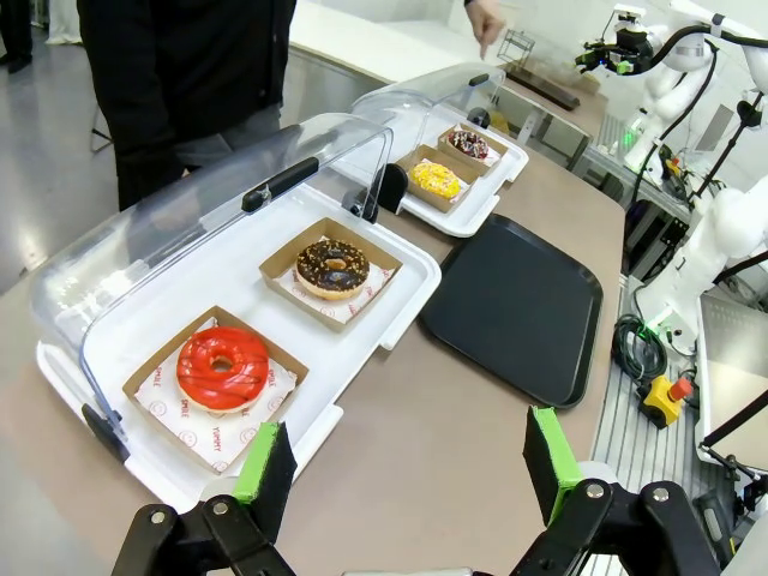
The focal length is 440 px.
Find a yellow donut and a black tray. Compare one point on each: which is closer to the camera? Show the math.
Yellow donut: at (433, 177), depth ≈ 75.3 cm
Black tray: at (516, 305), depth ≈ 64.0 cm
Compare the depths: 64.0 < 75.3
Answer: black tray
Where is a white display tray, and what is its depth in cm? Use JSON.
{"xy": [220, 275], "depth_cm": 52.1}
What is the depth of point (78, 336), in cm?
24.9
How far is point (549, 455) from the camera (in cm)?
10.7
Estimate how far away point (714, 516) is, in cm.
57.0
